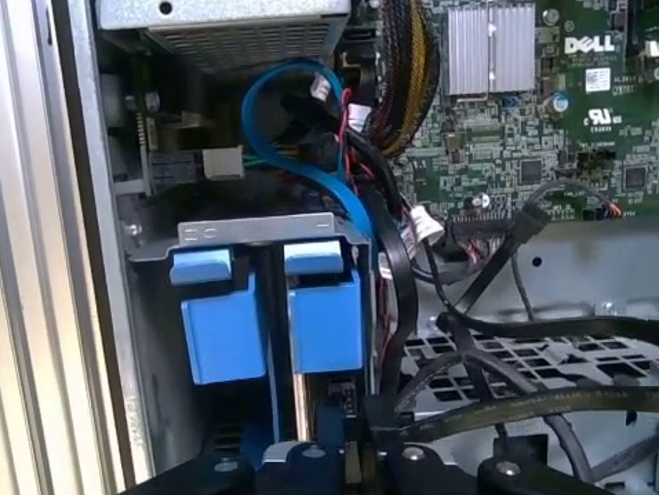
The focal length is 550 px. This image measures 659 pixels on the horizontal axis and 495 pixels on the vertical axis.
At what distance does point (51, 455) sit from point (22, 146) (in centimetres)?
18.6

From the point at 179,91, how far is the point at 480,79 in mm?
163

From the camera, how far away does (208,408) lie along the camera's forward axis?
253 mm

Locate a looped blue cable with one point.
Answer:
(250, 115)

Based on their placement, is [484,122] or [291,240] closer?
[291,240]

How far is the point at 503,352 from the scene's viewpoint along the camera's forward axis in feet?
0.939

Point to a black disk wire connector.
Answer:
(343,400)

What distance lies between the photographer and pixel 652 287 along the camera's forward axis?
0.327 meters

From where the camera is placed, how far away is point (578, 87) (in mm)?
288

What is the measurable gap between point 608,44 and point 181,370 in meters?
0.263

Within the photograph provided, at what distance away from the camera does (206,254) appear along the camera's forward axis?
0.153m

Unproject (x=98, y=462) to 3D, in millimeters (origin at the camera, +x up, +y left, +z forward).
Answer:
(-132, 142, 327)

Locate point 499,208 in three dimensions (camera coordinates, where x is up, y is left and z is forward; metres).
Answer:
(0.021, -0.091, 0.297)

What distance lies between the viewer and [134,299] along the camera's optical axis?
150mm

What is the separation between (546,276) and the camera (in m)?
0.321

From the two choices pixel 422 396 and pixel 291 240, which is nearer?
pixel 291 240

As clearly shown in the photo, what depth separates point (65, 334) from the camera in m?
0.311

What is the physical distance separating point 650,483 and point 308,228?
0.193m
